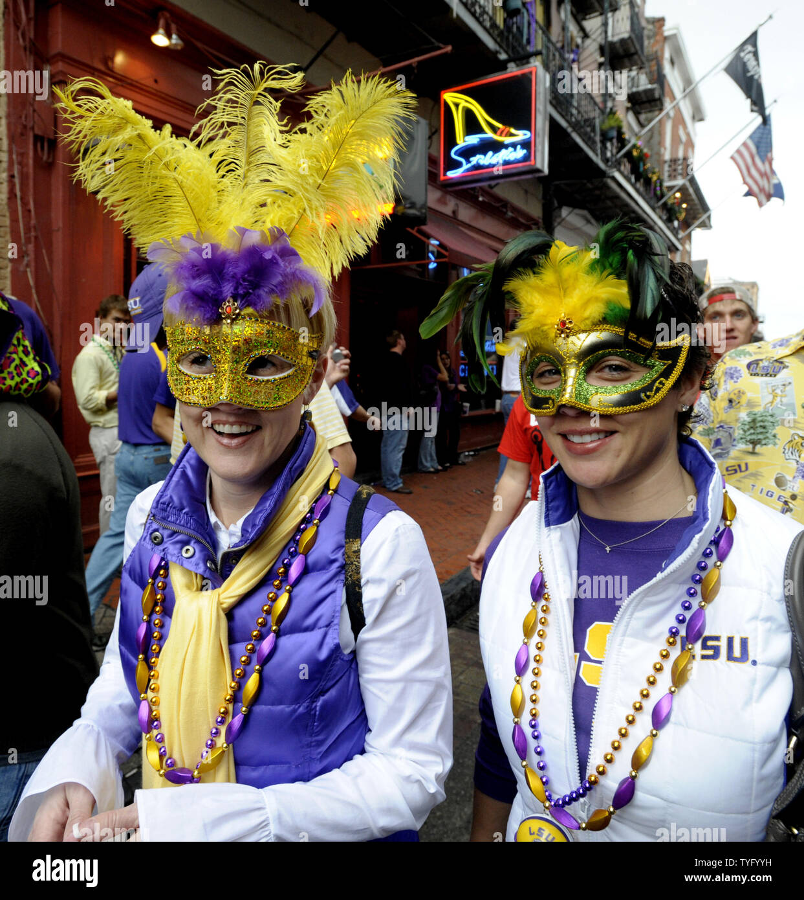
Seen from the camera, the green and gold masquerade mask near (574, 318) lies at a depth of 90.8 centimeters.
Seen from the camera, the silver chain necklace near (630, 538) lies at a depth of 90.6 centimeters.
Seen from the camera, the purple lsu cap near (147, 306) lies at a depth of 118.9 centimeters.
